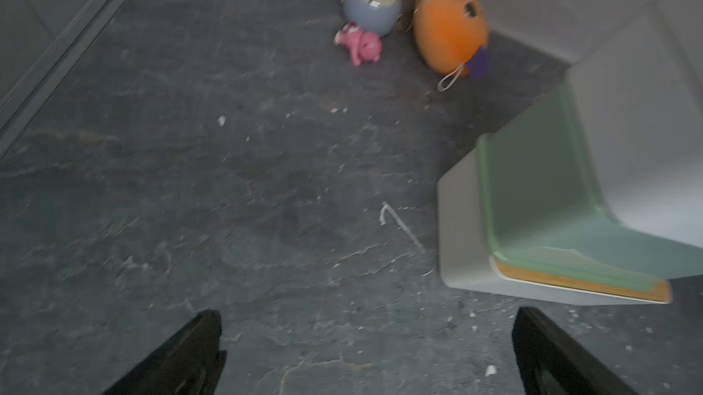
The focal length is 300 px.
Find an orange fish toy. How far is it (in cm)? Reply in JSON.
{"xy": [449, 21], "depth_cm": 38.7}
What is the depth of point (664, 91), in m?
0.16
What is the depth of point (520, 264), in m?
0.26
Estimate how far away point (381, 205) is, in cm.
35.0
